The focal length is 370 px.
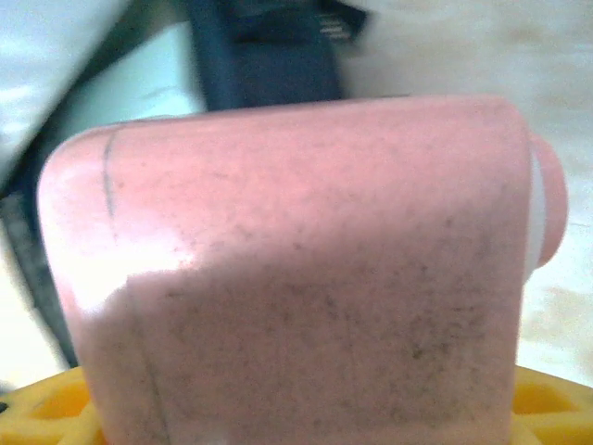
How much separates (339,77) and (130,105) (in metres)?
0.164

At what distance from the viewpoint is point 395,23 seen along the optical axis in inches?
10.68

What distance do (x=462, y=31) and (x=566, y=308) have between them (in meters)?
0.194

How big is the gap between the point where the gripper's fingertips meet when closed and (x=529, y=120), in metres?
0.227

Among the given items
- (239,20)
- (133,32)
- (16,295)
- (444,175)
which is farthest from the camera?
(16,295)

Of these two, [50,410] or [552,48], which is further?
[552,48]

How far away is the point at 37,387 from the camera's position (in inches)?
2.69

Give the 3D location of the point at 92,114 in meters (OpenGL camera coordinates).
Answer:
(-0.167, 0.091, -0.295)

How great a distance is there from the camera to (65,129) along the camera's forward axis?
31.1 centimetres

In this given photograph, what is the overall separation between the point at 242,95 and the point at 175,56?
101 millimetres

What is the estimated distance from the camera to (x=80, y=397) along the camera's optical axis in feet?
0.226

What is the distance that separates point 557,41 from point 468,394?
0.260 m

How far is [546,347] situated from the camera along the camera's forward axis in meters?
0.221

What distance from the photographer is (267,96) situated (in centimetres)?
18.7

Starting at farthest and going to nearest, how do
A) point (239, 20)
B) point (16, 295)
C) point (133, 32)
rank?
1. point (16, 295)
2. point (133, 32)
3. point (239, 20)

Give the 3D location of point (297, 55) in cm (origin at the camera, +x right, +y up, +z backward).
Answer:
(0.1, 9.4, -19.9)

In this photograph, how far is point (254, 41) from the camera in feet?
0.635

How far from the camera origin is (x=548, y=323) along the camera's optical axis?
22.1cm

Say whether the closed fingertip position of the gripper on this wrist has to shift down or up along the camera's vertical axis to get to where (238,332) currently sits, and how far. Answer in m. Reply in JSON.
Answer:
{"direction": "up", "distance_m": 0.020}

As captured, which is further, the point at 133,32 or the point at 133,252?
the point at 133,32

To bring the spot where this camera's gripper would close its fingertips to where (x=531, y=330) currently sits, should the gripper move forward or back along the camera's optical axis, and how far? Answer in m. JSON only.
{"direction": "forward", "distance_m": 0.131}

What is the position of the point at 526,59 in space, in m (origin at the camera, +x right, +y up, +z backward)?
(0.148, 0.108, -0.233)

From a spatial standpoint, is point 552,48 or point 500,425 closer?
point 500,425

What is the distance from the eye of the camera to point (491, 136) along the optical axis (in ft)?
0.168

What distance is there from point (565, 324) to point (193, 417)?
24.2cm

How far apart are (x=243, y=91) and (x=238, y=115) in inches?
5.44

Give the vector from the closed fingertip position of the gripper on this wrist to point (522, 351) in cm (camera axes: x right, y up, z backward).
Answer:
(14.1, -4.3, -13.3)
